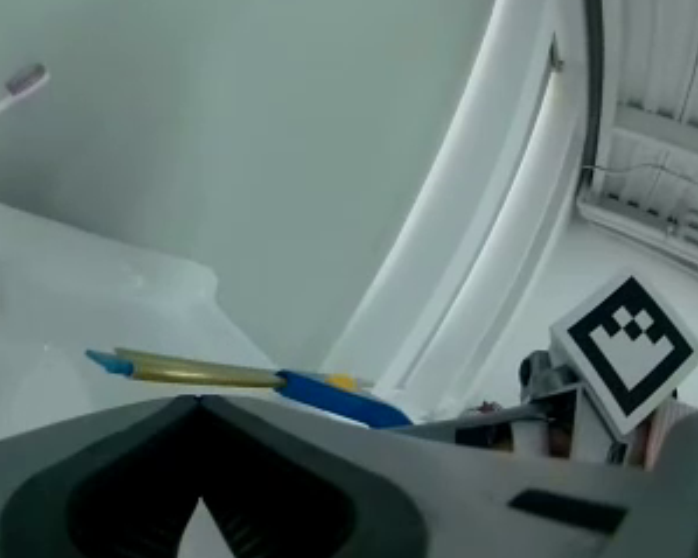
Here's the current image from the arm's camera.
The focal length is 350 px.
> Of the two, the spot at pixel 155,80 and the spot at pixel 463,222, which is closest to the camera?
spot at pixel 155,80
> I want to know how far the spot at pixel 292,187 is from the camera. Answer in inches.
26.6
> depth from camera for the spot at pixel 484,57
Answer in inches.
43.7
